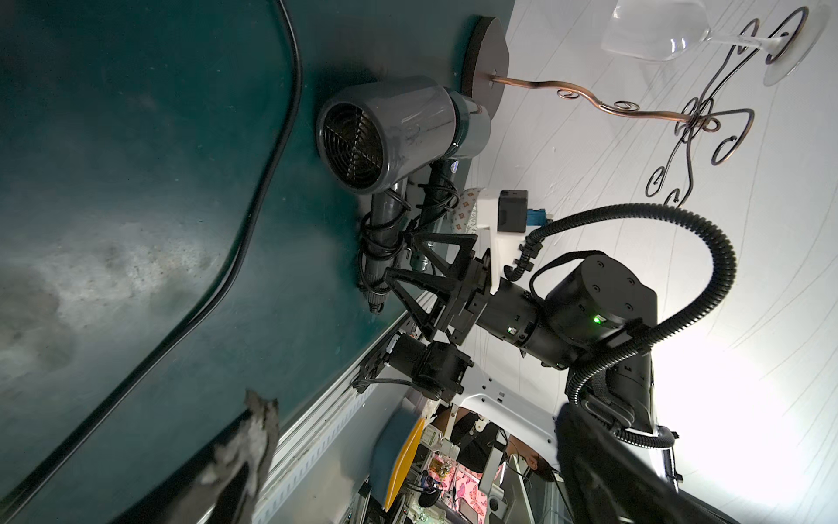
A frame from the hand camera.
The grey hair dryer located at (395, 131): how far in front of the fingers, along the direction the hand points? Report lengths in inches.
6.5 in.
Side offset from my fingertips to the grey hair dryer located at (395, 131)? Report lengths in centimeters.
Left by 1.4 cm.
